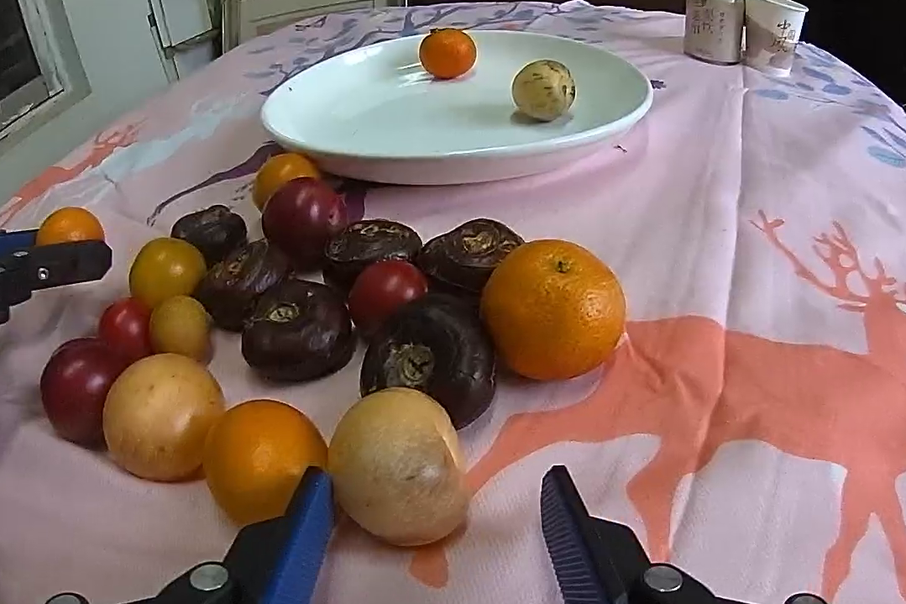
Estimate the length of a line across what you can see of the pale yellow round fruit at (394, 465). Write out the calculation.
Physical size ≈ 4.0 cm
Endpoints: (375, 393), (417, 546)
Apparent size = √((417 - 375)² + (546 - 393)²) = 159 px
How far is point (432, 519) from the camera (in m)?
0.12
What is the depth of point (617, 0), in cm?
99.7
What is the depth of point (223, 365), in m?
0.19
